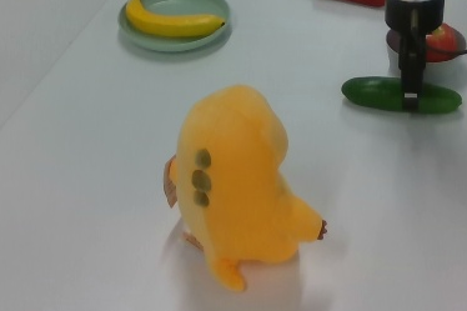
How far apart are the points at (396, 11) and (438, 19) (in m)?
0.056
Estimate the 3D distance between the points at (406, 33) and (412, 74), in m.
0.055
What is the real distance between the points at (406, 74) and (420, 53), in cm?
3.7
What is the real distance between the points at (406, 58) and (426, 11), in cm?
6.4
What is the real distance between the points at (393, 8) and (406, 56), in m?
0.066
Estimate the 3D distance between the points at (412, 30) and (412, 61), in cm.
4.2
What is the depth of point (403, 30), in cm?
100.2
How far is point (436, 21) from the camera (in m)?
0.994
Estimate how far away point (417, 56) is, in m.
0.986
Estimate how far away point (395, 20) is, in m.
1.005
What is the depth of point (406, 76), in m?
1.001
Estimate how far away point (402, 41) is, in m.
1.034
